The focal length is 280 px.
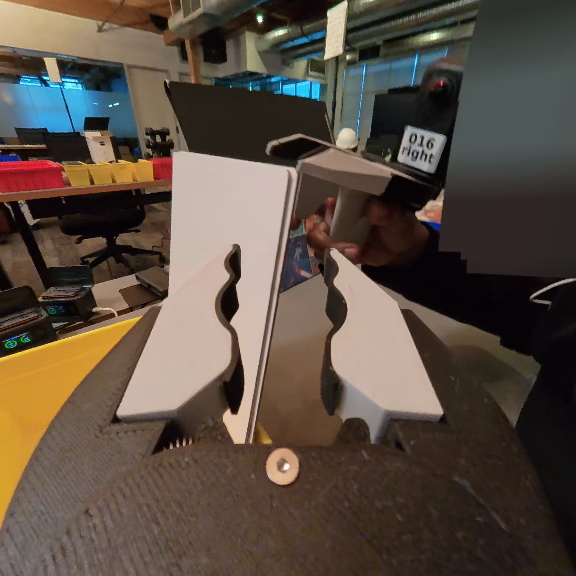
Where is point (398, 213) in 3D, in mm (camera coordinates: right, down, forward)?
(90, -62, 225)

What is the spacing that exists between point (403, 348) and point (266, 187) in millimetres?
125

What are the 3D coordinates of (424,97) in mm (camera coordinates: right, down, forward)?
(112, -157, 222)

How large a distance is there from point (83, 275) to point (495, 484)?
0.66 m

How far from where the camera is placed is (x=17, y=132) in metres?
4.08

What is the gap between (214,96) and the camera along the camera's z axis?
21.19 inches

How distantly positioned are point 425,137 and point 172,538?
28.9 centimetres

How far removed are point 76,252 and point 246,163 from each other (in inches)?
126.02

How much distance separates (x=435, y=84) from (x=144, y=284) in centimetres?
63.0

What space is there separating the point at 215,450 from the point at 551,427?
38.0 cm

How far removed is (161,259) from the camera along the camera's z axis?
243.5 cm

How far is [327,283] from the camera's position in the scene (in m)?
0.12

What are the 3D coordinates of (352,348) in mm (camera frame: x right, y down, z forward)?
(18, 17, 79)

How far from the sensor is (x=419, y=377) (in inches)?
2.81

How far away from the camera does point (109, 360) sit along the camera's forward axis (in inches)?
2.97

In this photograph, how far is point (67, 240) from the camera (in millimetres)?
2935

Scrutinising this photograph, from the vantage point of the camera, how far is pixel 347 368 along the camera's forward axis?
74mm

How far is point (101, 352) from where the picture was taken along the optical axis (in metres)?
0.34
